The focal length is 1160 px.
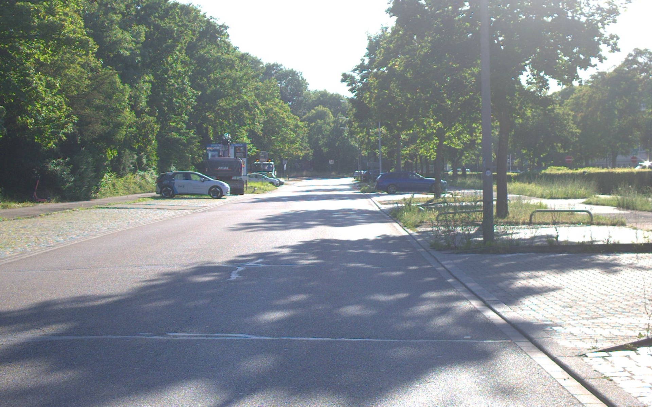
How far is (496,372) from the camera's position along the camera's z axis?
8.76m

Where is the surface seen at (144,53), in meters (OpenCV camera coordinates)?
(-12.06, -9.80, 78.42)

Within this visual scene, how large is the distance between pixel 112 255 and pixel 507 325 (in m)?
11.0

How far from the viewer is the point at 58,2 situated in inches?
1899

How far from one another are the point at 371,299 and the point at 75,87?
142ft

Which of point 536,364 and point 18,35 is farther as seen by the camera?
point 18,35

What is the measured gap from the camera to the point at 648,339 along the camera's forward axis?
9.76 meters

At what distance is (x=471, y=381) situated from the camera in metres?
8.48

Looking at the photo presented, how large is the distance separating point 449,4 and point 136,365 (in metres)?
22.3

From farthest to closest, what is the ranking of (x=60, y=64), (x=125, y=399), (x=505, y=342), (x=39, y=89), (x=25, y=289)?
(x=60, y=64) → (x=39, y=89) → (x=25, y=289) → (x=505, y=342) → (x=125, y=399)

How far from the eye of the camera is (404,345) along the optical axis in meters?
10.1

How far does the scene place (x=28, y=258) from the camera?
21.0 m

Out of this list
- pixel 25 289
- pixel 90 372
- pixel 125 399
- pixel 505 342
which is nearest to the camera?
pixel 125 399

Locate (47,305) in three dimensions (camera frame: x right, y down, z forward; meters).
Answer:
(-3.11, 1.19, 13.10)

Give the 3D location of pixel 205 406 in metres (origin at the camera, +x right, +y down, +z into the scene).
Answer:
(-0.76, 1.33, 7.48)

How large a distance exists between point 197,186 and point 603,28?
39002 mm

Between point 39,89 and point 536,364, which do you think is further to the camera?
point 39,89

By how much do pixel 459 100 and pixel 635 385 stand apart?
26952 mm

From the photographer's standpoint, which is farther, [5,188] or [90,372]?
[5,188]

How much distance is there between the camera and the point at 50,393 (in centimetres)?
784

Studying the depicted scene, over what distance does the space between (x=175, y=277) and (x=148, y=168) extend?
210 ft

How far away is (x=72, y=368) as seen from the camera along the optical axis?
350 inches

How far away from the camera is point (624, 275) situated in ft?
51.8
